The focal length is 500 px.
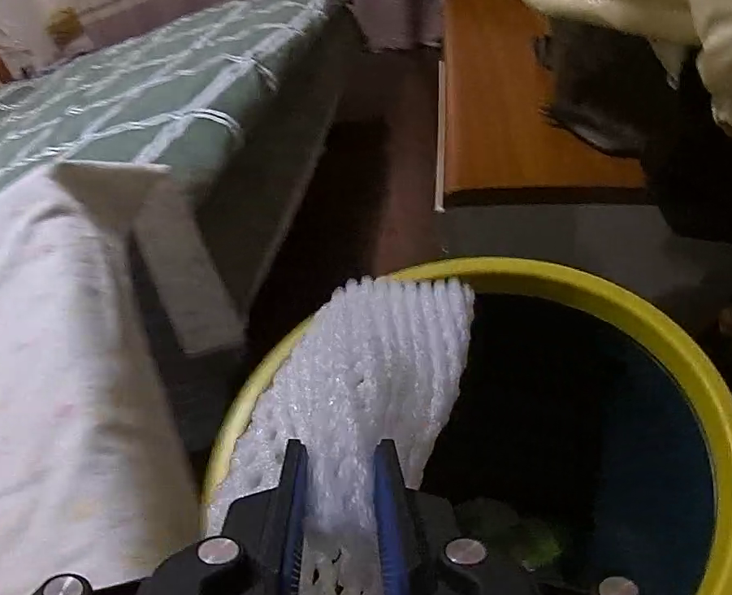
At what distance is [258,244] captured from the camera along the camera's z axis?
1.052 metres

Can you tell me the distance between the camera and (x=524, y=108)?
64.7 cm

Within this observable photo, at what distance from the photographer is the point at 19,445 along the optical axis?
0.172 meters

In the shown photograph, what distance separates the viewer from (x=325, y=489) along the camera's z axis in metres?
0.119

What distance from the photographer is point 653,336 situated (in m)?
0.210

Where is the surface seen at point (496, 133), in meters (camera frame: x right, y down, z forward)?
(0.170, -0.213, 0.610)

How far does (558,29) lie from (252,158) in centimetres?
70.4

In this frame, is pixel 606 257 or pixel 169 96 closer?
pixel 606 257

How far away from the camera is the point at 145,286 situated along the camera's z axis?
45.5 centimetres

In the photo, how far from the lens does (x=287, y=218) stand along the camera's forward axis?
3.899 feet

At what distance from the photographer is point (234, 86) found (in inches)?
38.45

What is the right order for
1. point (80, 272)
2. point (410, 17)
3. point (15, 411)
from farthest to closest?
point (410, 17) → point (80, 272) → point (15, 411)

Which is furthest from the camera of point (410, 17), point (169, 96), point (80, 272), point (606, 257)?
point (410, 17)

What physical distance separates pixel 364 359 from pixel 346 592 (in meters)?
0.072

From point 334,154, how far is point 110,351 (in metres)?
1.778

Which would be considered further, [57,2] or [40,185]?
[57,2]

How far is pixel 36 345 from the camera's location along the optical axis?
0.216 m

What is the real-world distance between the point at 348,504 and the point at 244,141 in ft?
3.073

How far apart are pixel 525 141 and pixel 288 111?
0.803 m

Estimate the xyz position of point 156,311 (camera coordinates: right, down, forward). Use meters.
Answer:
(-0.213, 0.012, 0.479)

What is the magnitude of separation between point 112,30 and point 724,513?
3.554m

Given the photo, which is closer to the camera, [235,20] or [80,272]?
[80,272]

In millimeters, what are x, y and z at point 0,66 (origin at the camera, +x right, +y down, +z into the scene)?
(-2184, -1475, 2200)
